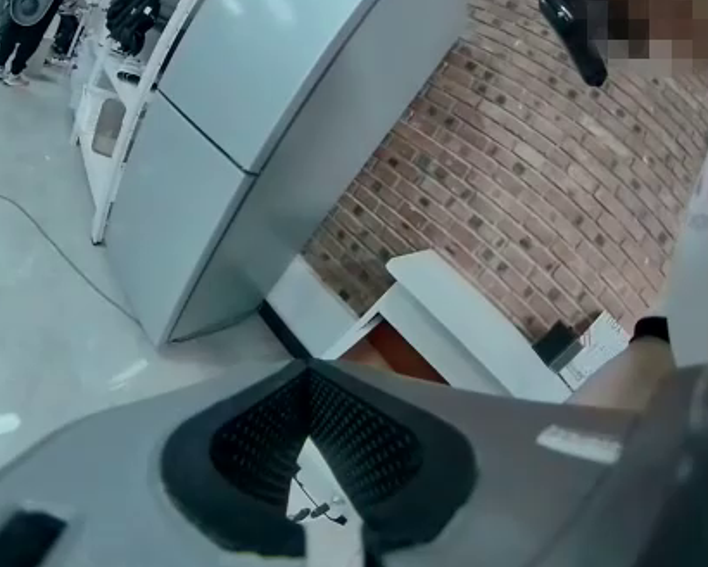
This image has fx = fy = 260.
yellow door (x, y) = Can't see any yellow door
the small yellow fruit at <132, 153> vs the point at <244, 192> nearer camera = Can't see any small yellow fruit
